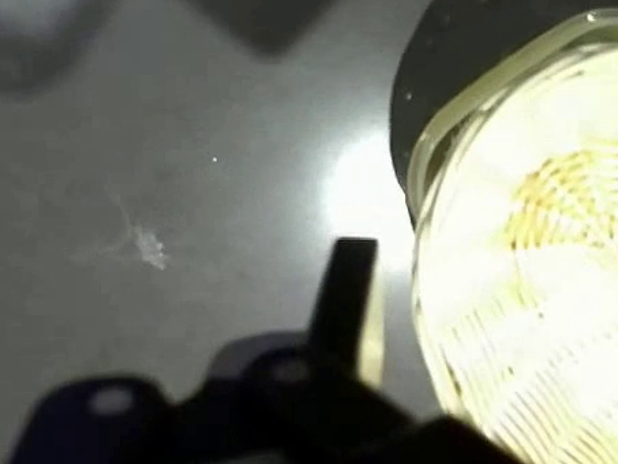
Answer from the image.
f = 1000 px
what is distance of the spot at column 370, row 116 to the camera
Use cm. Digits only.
40.6
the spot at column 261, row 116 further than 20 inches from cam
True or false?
False.
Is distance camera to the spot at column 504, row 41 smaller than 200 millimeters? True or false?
False.
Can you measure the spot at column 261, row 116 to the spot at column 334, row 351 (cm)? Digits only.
29.1
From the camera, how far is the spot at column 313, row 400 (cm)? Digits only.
11.2
